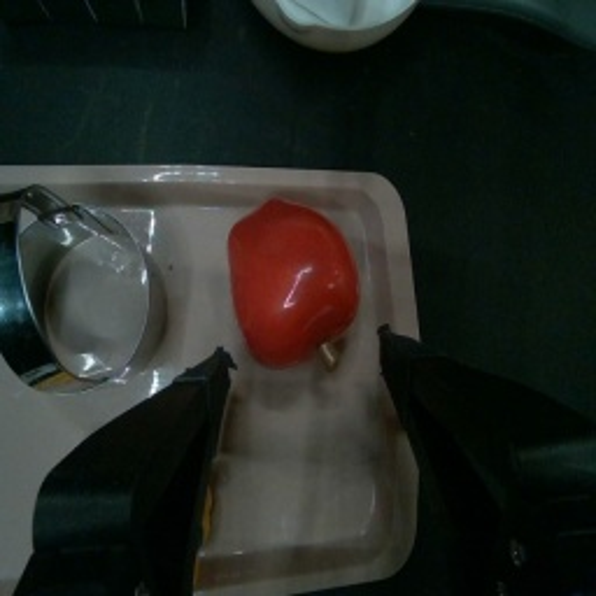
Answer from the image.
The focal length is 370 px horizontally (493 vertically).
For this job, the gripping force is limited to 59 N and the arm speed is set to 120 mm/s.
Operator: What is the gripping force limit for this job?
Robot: The gripping force limit is 59 N.
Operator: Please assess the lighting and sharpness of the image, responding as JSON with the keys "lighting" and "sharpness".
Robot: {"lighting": "dim, with bright reflections on shiny surfaces", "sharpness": "slightly soft"}
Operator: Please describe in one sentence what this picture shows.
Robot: A two-fingered gripper is positioned over a pale tray that holds a glossy red fruit- or vegetable-shaped object and a shiny metal ring-like item, all on a dark surface.
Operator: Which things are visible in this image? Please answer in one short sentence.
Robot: Visible are a glossy red object with a short stem, a shiny curved metal item, a pale tray, part of a white bowl-like vessel, and two black gripper fingers.
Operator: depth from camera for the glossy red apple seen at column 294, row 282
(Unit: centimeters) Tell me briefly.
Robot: Looks like 13.5 centimeters.
